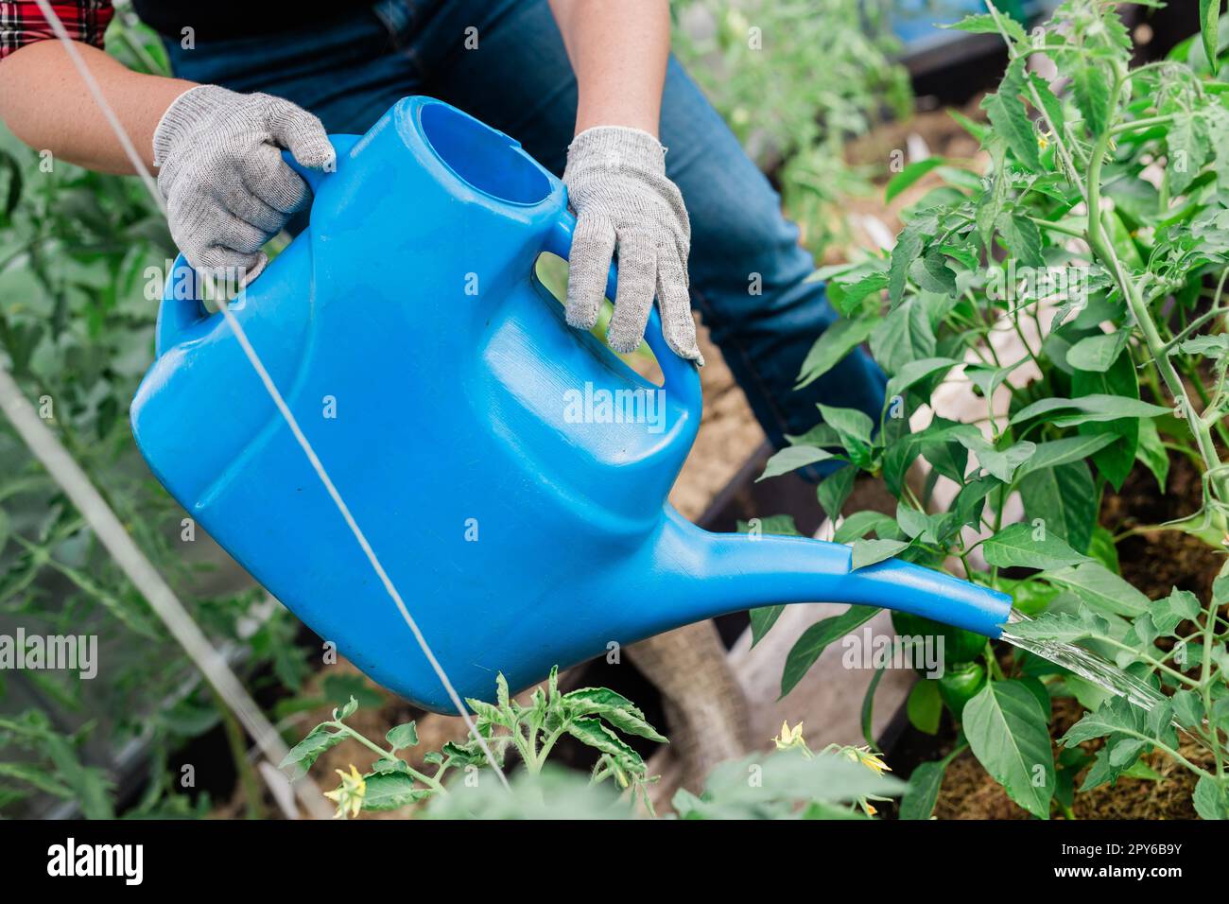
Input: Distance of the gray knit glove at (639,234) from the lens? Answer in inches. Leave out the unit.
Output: 43
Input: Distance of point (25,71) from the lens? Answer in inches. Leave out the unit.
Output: 47
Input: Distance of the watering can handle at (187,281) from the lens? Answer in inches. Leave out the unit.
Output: 43
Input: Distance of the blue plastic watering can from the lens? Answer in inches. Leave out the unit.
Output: 40
